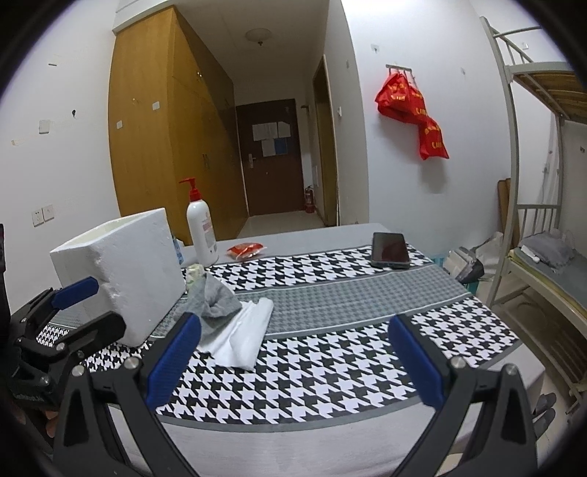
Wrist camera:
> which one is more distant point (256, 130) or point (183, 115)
point (256, 130)
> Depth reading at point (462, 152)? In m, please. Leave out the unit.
1.23
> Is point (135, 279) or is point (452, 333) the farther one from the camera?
point (135, 279)
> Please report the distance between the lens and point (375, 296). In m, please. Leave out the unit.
0.32
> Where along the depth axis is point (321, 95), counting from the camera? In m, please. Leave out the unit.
2.32
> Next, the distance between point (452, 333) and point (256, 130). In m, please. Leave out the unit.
4.03
